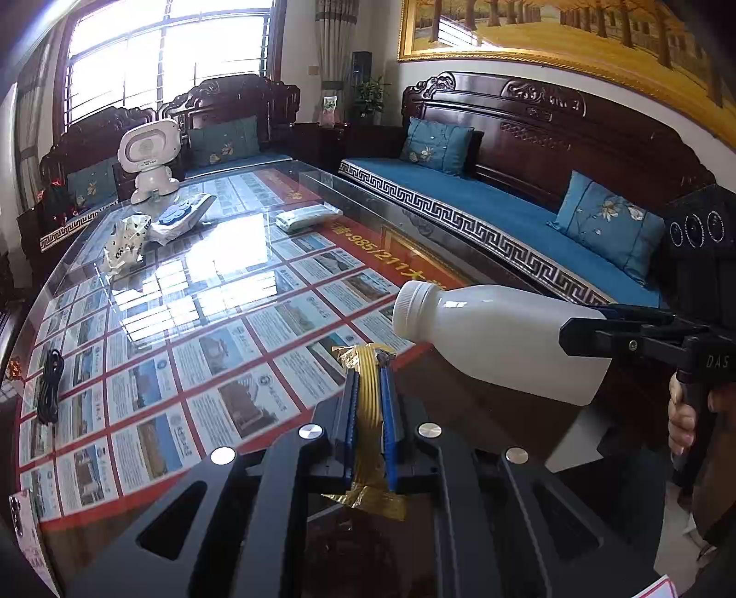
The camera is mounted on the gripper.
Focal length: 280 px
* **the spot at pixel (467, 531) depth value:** 42 mm
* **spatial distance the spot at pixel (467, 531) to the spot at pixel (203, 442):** 244 mm
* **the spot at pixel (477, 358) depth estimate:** 143 mm
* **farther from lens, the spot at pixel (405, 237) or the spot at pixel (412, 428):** the spot at pixel (405, 237)
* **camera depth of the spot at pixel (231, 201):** 690 mm
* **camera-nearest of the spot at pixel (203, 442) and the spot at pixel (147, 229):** the spot at pixel (203, 442)
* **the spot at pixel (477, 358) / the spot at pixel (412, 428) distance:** 76 mm
